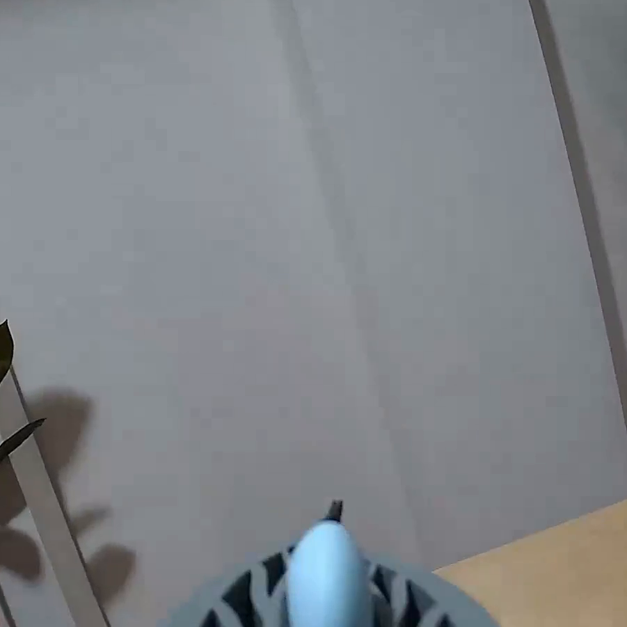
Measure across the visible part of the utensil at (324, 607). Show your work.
True span ≈ 1.3 cm
Opposite edges: (287, 611), (372, 604)
Span in pixels = √((372 - 287)² + (611 - 604)²) = 85 px
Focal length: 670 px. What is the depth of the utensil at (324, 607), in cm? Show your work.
Depth = focal length · true span / span in pixels = 670 · 1.3 / 85 = 10.2 cm
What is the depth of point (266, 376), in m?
1.57
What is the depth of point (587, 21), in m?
1.62
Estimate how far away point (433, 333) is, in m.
1.45
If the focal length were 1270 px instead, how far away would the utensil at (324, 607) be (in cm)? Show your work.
Depth = focal length · true span / span in pixels = 1270 · 1.3 / 85 = 19.4 cm
